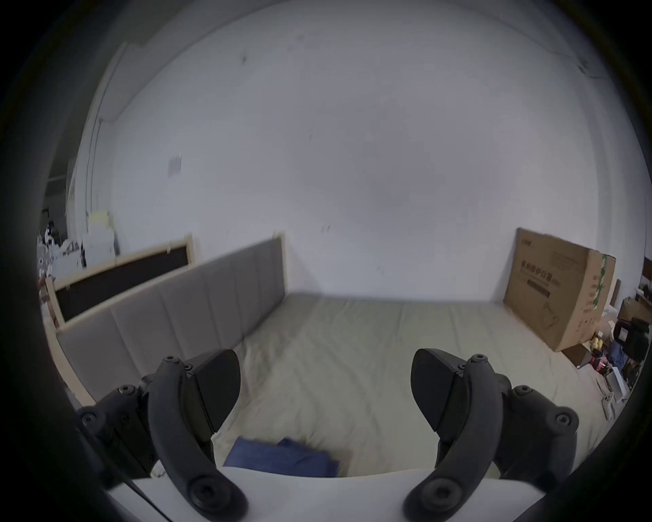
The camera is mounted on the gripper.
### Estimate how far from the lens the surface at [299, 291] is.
The surface at [299, 291] sits about 122.0 cm away.

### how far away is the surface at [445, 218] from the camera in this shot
The depth is 92.9 cm.

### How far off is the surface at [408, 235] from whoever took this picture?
That's 100.5 cm.

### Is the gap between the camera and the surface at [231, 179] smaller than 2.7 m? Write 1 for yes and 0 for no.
1

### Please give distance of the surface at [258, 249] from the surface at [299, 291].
It comes to 45.5 cm.

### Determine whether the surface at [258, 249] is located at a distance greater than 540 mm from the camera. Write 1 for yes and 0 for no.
1

